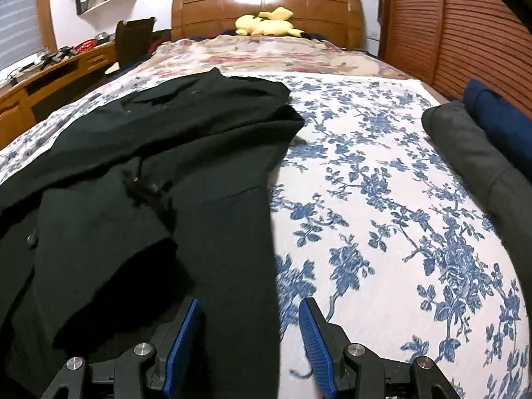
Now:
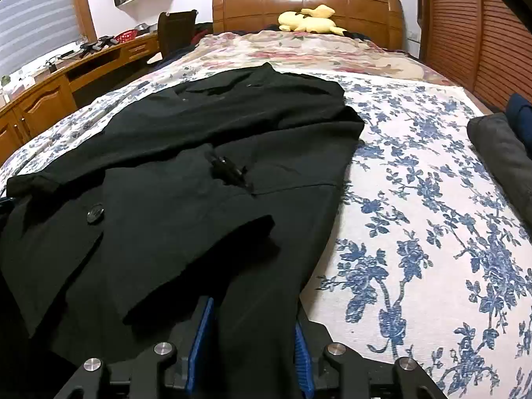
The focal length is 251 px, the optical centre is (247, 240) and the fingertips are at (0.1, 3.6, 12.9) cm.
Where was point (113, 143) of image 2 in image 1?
[56, 162]
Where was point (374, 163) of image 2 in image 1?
[313, 164]
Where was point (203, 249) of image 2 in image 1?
[109, 275]
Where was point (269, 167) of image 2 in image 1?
[195, 176]
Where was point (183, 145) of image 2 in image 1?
[114, 161]
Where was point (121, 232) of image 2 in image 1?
[49, 257]
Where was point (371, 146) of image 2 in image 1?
[313, 145]
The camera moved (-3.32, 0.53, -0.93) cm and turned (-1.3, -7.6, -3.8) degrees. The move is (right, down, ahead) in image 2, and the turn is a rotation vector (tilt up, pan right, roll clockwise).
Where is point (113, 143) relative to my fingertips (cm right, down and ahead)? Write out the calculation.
Match in image 1: (56, 162)
Lens distortion: too large to triangulate
Depth by eye ≈ 25.6 cm
Right of the camera ≈ -16.2 cm
Down from the camera ≈ -11.7 cm
Offset = (right, down, depth) − fingertips = (-16.2, -11.7, 25.6) − (0.1, 3.6, 12.9) = (-16.3, -15.3, 12.7) cm
Would closing now pinch that exact spot? no
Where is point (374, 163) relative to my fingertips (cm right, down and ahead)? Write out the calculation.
Match in image 1: (313, 164)
Lens distortion: too large to triangulate
Depth by eye ≈ 22.7 cm
Right of the camera ≈ 13.2 cm
Down from the camera ≈ -7.9 cm
Offset = (right, down, depth) − fingertips = (13.2, -7.9, 22.7) − (0.1, 3.6, 12.9) = (13.1, -11.5, 9.8) cm
Would closing now pinch that exact spot? no
